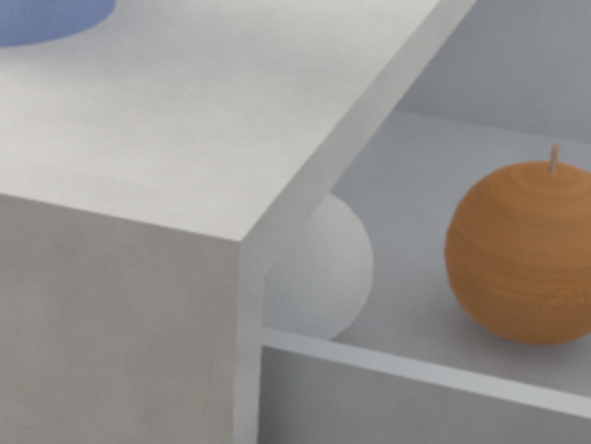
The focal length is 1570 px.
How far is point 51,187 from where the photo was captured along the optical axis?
343mm

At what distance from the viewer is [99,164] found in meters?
0.36

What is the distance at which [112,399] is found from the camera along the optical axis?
13.95 inches

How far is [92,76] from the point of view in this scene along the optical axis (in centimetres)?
40.4

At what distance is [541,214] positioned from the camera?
522 millimetres

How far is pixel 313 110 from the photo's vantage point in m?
0.39
